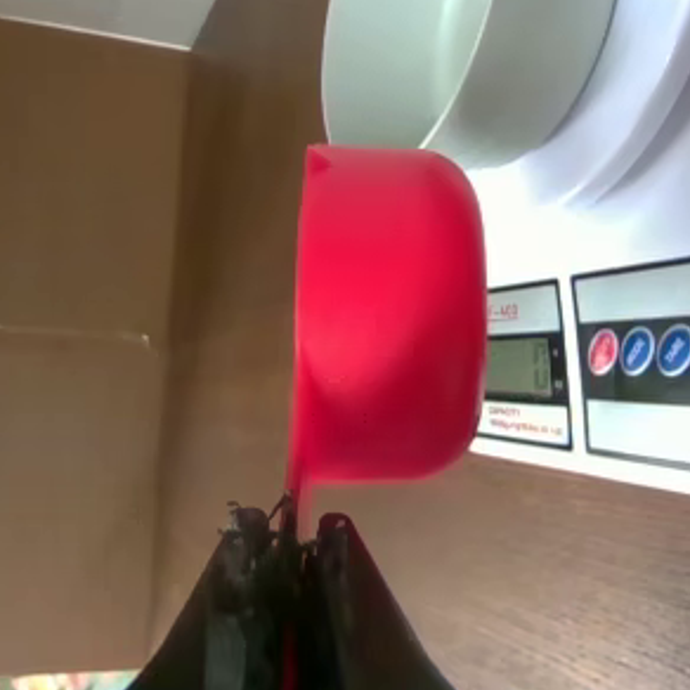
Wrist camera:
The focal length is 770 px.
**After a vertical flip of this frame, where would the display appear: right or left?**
right

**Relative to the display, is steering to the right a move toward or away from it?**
toward

